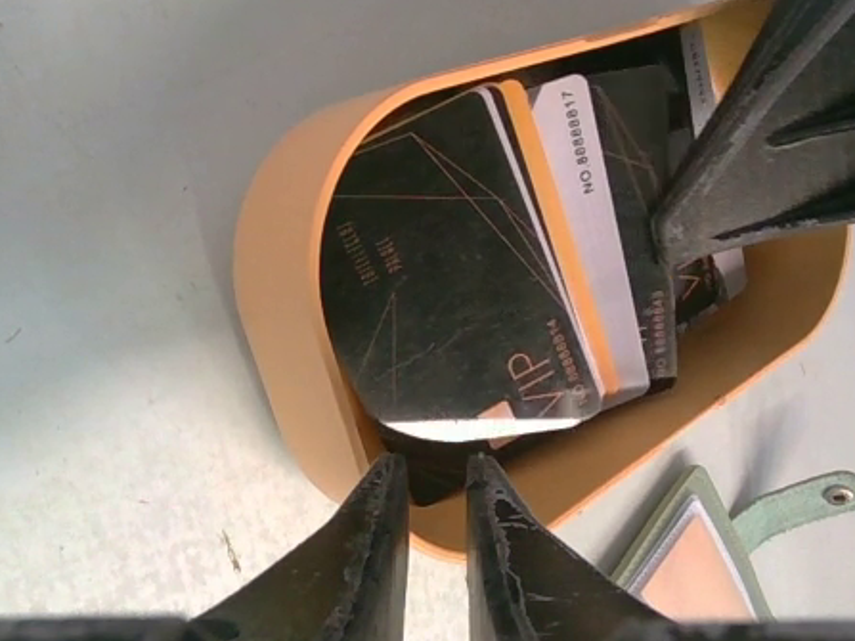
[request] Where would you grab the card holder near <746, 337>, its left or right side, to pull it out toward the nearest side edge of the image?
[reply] Right
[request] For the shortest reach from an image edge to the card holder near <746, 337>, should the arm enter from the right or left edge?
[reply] Right
